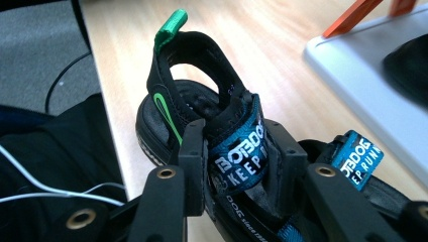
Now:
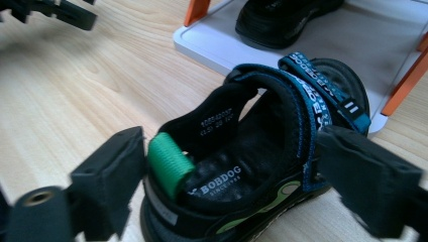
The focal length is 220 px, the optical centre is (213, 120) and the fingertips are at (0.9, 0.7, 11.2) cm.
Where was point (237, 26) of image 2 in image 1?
[389, 61]
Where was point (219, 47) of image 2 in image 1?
[354, 76]
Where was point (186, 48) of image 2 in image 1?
[318, 65]
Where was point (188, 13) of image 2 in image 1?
[334, 25]
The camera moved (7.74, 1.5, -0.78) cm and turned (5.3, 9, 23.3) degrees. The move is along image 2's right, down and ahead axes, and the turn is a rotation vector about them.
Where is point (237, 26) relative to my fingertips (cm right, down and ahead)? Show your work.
Match in image 1: (389, 61)
Lens distortion: small
Without the rotation = (389, 61) rotated by (-5.3, -9, -23.3) degrees = (307, 36)
Parallax in x = 307 - 237 = 70 px
Pixels from centre = 307 - 213 = 94 px
Depth = (focal length * move right - pixels from centre * move ahead) / parallax = (220 * 7.74 - 94 * (-0.78)) / 70 = (1702.8 - (-73.32)) / 70 = 1776.12 / 70 = 25.4 cm
Right of the camera = (x - centre x) * depth / focal length = (237 - 213) * 25.4 / 220 = 2.8 cm
Down from the camera = (y - centre y) * depth / focal length = (26 - 120) * 25.4 / 220 = -10.9 cm
Offset = (right, down, depth) - fingertips = (2.8, -10.9, 25.4) - (0.9, 0.7, 11.2) = (1.9, -11.6, 14.2) cm
Would the fingertips close on that exact spot? no
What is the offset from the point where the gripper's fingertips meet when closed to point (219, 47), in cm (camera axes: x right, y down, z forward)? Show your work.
Match in image 1: (354, 76)
Lens distortion: small
Without the rotation = (354, 76) rotated by (-5.3, -9, -23.3) degrees = (286, 58)
Parallax in x = 286 - 219 = 67 px
Pixels from centre = 286 - 213 = 73 px
Depth = (focal length * move right - pixels from centre * move ahead) / parallax = (220 * 7.74 - 73 * (-0.78)) / 67 = (1702.8 - (-56.94)) / 67 = 1759.74 / 67 = 26.3 cm
Right of the camera = (x - centre x) * depth / focal length = (219 - 213) * 26.3 / 220 = 0.7 cm
Down from the camera = (y - centre y) * depth / focal length = (47 - 120) * 26.3 / 220 = -8.7 cm
Offset = (right, down, depth) - fingertips = (0.7, -8.7, 26.3) - (0.9, 0.7, 11.2) = (-0.2, -9.4, 15.1) cm
Would the fingertips close on that exact spot? no
